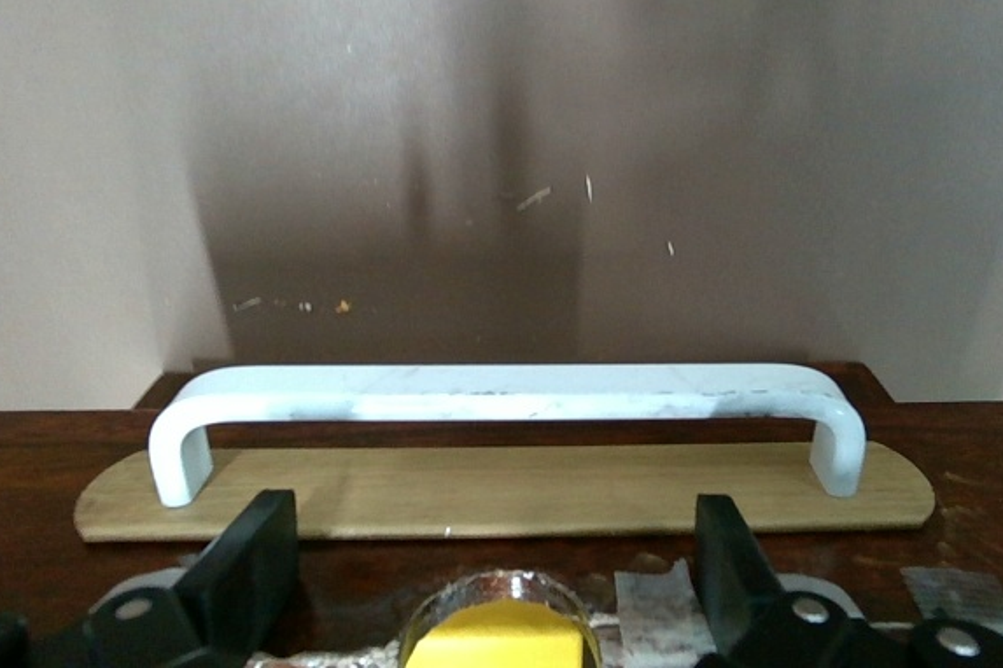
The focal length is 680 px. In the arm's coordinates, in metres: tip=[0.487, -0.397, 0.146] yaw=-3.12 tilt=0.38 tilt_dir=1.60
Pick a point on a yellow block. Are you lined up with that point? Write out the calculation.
Yellow block: at (497, 633)
Where the gripper would land: (498, 512)
Error right in the picture ≈ 0.001 m
Error up in the picture ≈ 0.001 m
Picture right, in the arm's axes = (cos(yaw), sin(yaw)) = (cos(-3.12), sin(-3.12)) = (-1.000, -0.022)
Picture up, in the arm's axes = (-sin(yaw), cos(yaw)) = (0.022, -1.000)
Move = error right × picture right + error up × picture up = 0.001 × (-1.000, -0.022) + 0.001 × (0.022, -1.000) = (-0.001, -0.001) m
Target = tip + move = (0.487, -0.397) + (-0.001, -0.001) = (0.486, -0.398) m
Length of the move = √((-0.001)² + (-0.001)²) = 0.001 m
Lined up (within 0.02 m)? 0.001 < 0.02, so yes
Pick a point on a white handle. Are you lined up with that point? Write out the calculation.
White handle: at (245, 392)
Where the gripper would land: (498, 512)
Error right in the picture ≈ -0.065 m
Error up in the picture ≈ 0.022 m
Picture right, in the arm's axes = (cos(yaw), sin(yaw)) = (cos(-3.12), sin(-3.12)) = (-1.000, -0.022)
Picture up, in the arm's axes = (-sin(yaw), cos(yaw)) = (0.022, -1.000)
Move = error right × picture right + error up × picture up = -0.065 × (-1.000, -0.022) + 0.022 × (0.022, -1.000) = (0.065, -0.021) m
Target = tip + move = (0.487, -0.397) + (0.065, -0.021) = (0.552, -0.418) m
Length of the move = √(0.065² + (-0.021)²) = 0.068 m
Lined up (within 0.02 m)? 0.068 ≥ 0.02, so no
